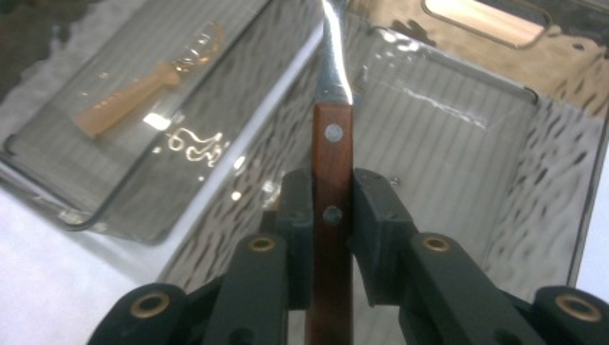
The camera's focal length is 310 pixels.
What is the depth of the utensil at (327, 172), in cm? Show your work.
Real span ~ 1.1 cm
Opposite edges: (312, 172), (351, 172)
Apparent span = 351 - 312 = 39 px
Depth = focal length * real span / apparent span = 310 * 1.1 / 39 = 8.7 cm
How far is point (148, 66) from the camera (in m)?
0.26
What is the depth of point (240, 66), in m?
0.19
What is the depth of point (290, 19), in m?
0.22
